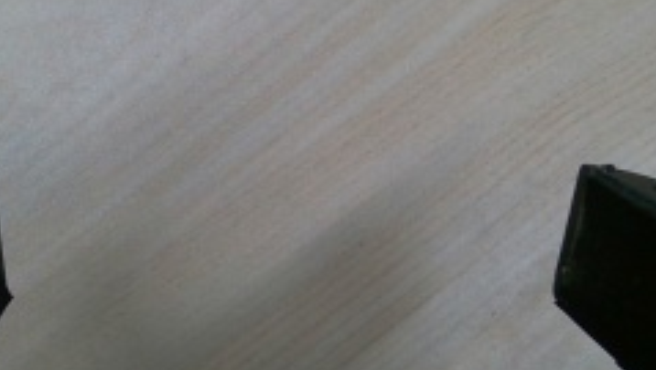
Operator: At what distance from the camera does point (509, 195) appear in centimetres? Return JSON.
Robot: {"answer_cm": 14.1}
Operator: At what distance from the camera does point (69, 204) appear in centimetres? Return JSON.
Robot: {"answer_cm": 12.0}
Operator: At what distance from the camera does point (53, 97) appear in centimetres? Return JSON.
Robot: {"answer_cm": 12.3}
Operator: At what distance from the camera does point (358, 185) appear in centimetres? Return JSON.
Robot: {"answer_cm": 13.4}
